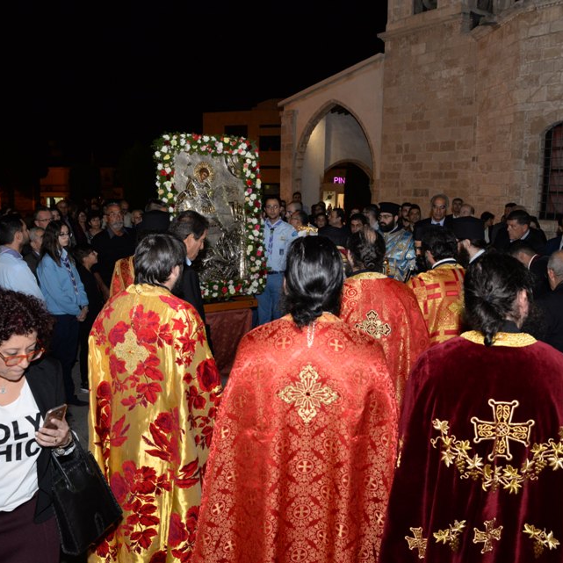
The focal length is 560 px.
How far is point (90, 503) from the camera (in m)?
1.68
